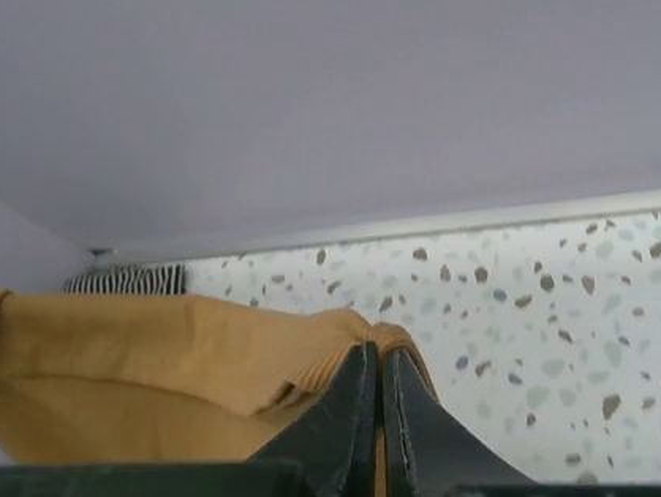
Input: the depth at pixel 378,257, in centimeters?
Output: around 73.3 centimeters
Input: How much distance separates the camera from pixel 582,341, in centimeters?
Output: around 58.3 centimeters
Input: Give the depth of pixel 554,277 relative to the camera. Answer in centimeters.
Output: around 62.5 centimeters
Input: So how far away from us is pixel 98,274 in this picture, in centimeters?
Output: around 90.8 centimeters
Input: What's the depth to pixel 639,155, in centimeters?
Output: around 57.3 centimeters
